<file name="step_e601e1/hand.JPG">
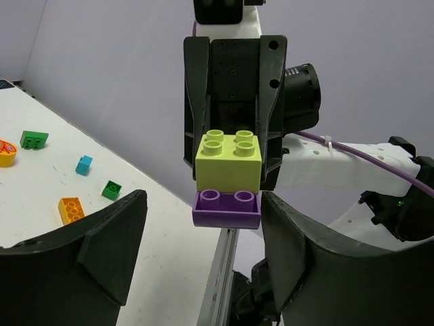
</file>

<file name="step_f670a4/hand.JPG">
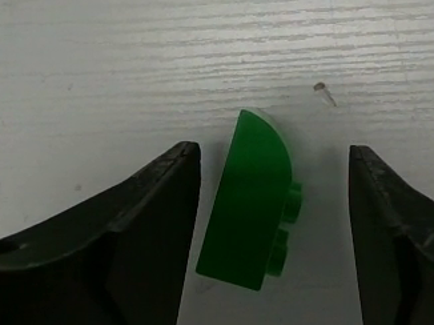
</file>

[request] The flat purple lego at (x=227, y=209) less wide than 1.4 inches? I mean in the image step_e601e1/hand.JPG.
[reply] Yes.
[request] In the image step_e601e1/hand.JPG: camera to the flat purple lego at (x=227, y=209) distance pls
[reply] 5.0 inches.
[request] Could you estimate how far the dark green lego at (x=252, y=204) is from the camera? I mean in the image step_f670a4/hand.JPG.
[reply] 6.0 inches.
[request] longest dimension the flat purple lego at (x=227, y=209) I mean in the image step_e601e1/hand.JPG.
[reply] 1.2 inches.
